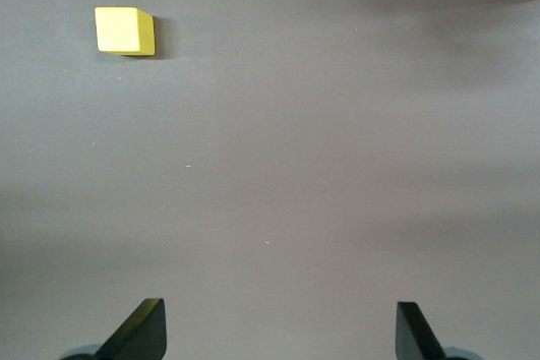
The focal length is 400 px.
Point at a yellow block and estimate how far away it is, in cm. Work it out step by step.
Position in the image: (123, 28)
Edge pixels: (97, 31), (153, 31)
Size in pixels = 153 - 97 = 56 px
True size: about 6.3 cm
Distance = focal length * true size / size in pixels = 400 * 6.3 / 56 = 45.0 cm
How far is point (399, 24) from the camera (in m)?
0.503
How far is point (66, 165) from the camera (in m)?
0.536
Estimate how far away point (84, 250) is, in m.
0.561
